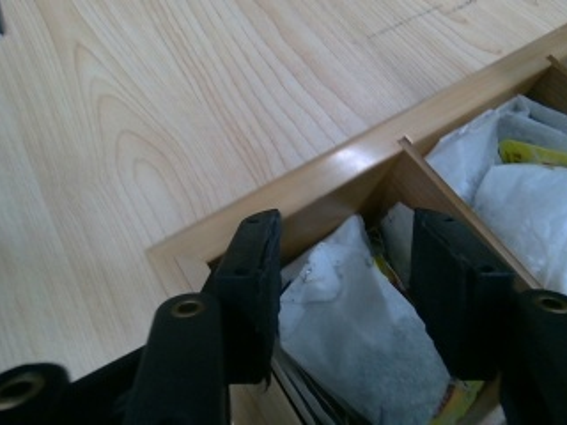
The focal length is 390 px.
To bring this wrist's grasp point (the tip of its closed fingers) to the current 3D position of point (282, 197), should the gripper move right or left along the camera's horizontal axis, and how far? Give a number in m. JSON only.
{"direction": "left", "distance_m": 0.018}

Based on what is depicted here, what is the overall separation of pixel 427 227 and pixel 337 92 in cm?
15.3

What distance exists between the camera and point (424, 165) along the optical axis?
114 millimetres

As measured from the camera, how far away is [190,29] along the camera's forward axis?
9.71 inches

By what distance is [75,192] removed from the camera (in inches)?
7.73

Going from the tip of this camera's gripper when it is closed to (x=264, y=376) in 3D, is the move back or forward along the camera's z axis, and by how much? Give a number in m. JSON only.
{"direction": "back", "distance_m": 0.039}

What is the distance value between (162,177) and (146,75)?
72 mm

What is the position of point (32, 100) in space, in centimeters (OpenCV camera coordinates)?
(-13.8, -6.2, 22.4)

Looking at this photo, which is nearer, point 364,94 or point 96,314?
point 96,314

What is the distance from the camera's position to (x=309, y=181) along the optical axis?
0.11m

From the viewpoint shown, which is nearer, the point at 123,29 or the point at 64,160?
the point at 64,160

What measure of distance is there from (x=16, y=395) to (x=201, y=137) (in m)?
0.17

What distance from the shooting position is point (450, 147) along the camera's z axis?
0.415 ft

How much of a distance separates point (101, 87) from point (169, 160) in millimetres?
67

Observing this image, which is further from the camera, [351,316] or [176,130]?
[176,130]

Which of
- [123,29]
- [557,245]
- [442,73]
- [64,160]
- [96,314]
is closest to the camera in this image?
[557,245]

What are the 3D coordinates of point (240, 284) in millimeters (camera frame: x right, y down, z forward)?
(-7, 12, 68)

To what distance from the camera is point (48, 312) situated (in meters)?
0.17

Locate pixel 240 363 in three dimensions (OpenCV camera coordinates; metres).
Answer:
(-0.008, 0.028, 0.071)

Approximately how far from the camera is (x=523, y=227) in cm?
11.3

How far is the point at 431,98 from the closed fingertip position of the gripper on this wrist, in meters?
0.05

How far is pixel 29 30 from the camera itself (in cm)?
24.8

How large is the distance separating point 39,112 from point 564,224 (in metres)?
0.25

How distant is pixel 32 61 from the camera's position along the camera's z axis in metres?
0.24

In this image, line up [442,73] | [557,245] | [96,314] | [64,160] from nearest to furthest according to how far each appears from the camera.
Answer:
[557,245]
[96,314]
[64,160]
[442,73]

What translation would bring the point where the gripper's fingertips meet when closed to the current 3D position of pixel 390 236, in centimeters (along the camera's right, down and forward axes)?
(2.0, 0.2, 2.4)

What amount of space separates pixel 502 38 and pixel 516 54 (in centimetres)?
13.6
